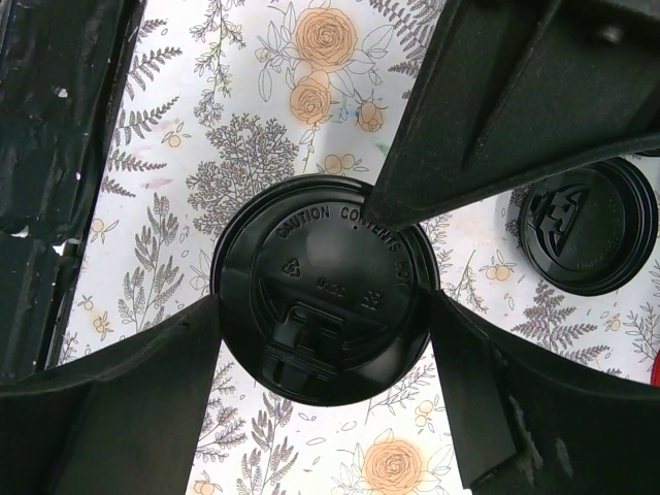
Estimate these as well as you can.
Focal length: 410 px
Q1. Tell me how far into the scene point column 458, row 70 sits, measured from the camera. A rough figure will do.
A1. around 11 cm

Q2. What's farther from the viewpoint: point column 428, row 132 or point column 248, row 393?
A2. point column 248, row 393

Q3. Between point column 458, row 70 and point column 107, row 156, how far is it? A rough figure will do.
A3. around 23 cm

Q4. From this vantage point, how far off is point column 107, row 156? A rough figure will do.
A4. around 26 cm

Q5. Range to point column 286, row 352? A rough figure will do.
A5. around 14 cm

Q6. Please report the distance between the lens and point column 236, row 340. A rough figure will do.
A6. around 15 cm

Q7. How far is point column 428, row 132 away from point column 396, row 196? A rough figure will do.
A7. around 2 cm

Q8. How far do you reckon point column 286, row 352 is from point column 236, row 340? A rough figure will do.
A8. around 2 cm

